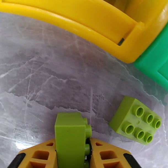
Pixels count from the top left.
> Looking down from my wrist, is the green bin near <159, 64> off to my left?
No
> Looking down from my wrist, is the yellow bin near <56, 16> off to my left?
Yes
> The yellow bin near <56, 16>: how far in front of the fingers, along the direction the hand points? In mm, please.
About 16 mm
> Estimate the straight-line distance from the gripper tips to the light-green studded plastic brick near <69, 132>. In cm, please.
About 3.3 cm
